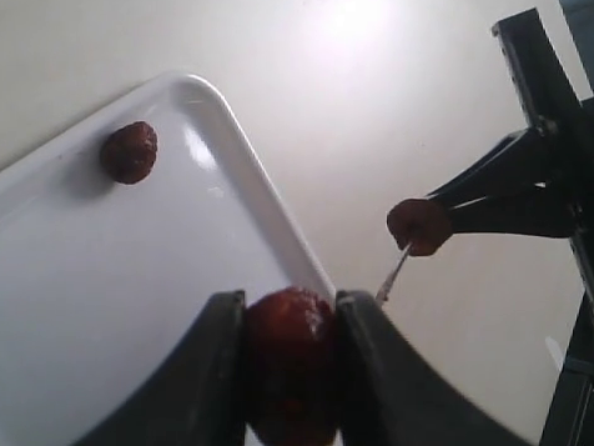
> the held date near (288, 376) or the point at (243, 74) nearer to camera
The held date near (288, 376).
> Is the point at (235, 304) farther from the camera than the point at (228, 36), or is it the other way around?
The point at (228, 36).
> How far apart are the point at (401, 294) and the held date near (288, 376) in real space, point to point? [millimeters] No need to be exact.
339 mm.
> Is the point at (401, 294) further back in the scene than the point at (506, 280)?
No.
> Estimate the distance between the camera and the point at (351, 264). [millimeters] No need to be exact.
402 mm.
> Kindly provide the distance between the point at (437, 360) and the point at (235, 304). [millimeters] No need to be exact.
378 mm.
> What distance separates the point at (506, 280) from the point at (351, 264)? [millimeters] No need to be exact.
220 mm.
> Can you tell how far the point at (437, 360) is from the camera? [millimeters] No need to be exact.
461 mm.
